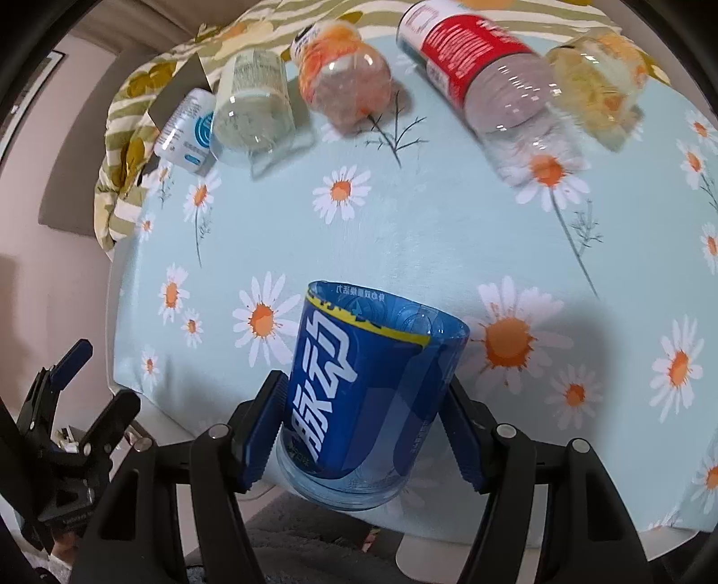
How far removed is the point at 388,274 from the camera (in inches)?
5.95

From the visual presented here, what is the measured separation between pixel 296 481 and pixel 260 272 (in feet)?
0.459

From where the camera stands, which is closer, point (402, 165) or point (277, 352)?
point (402, 165)

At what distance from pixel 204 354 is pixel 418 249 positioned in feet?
0.618

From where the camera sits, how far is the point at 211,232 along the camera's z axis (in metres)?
0.212

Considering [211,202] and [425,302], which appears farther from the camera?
[211,202]

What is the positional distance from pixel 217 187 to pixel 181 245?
0.071m

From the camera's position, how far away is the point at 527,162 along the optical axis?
12.3 centimetres

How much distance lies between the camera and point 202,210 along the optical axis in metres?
0.221

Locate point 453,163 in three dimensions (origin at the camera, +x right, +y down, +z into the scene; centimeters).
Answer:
(5.5, -8.4, 14.0)

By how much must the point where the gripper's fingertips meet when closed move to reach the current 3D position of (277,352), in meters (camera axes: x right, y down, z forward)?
(-0.056, -0.005, 0.047)

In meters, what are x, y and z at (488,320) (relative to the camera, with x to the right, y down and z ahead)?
(0.066, 0.008, 0.130)

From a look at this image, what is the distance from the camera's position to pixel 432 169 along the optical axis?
144 millimetres

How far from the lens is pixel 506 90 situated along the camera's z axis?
0.287ft

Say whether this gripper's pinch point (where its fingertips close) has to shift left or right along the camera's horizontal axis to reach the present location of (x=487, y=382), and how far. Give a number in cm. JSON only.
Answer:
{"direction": "right", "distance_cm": 6.5}

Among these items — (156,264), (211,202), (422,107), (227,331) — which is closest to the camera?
(422,107)

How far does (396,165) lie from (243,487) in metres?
0.174

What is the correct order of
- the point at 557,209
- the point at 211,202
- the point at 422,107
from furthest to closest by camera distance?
the point at 211,202
the point at 422,107
the point at 557,209

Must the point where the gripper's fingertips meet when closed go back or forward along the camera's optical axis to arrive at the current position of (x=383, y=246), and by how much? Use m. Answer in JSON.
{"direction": "forward", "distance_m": 0.024}

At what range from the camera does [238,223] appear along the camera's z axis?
0.651 feet

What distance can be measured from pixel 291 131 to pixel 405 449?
215 millimetres

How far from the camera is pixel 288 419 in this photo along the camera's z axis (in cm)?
9.6

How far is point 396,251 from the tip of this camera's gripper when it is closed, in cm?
7.2

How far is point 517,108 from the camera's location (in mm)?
96

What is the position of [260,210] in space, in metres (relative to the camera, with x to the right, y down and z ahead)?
(-0.075, -0.072, 0.190)

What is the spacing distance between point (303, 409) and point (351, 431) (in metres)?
0.020

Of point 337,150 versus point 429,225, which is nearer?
point 429,225
